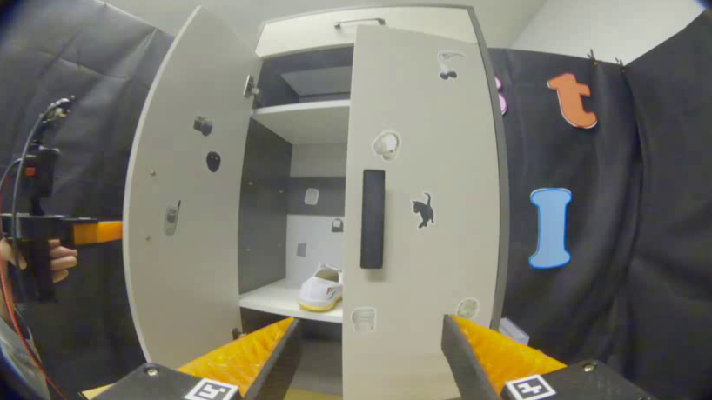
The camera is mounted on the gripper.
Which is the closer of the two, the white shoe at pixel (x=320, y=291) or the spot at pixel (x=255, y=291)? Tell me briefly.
The white shoe at pixel (x=320, y=291), by the look of it.
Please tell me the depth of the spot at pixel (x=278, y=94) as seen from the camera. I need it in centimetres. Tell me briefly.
About 65.9 centimetres.
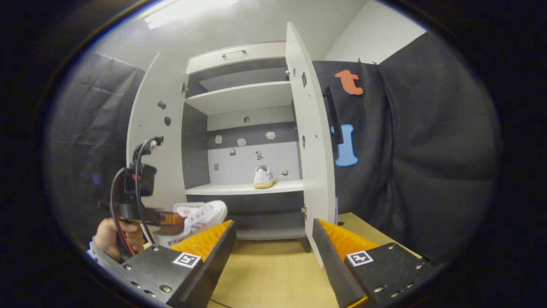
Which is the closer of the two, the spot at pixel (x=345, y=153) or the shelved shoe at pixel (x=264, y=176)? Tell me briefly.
The shelved shoe at pixel (x=264, y=176), by the look of it.
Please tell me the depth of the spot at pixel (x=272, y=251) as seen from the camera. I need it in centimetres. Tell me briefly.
About 49.0 centimetres.
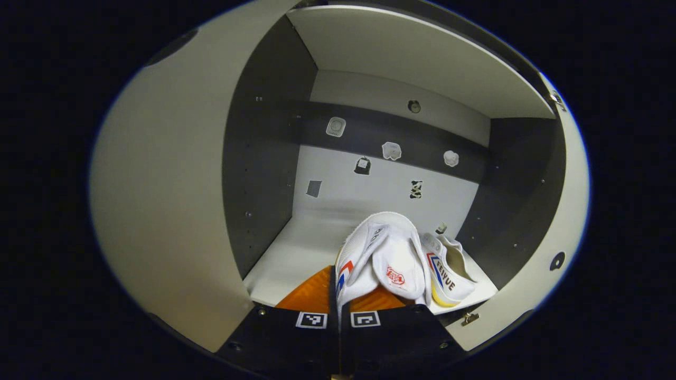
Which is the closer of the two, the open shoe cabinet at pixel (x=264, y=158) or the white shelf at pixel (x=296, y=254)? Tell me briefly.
The open shoe cabinet, by the look of it.
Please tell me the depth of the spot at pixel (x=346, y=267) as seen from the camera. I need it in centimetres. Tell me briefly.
About 11.7 centimetres.
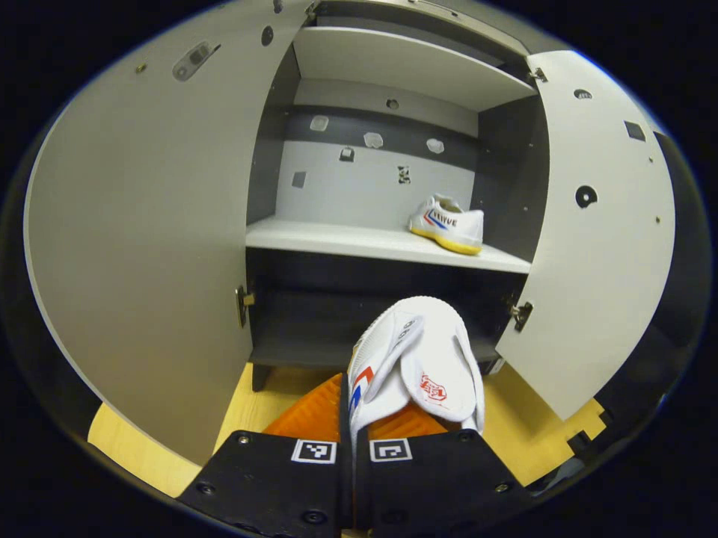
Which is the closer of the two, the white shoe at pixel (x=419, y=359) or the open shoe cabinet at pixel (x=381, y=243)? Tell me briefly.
The white shoe, by the look of it.
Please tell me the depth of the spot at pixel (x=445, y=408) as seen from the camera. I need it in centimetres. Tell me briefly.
About 9.5 centimetres.
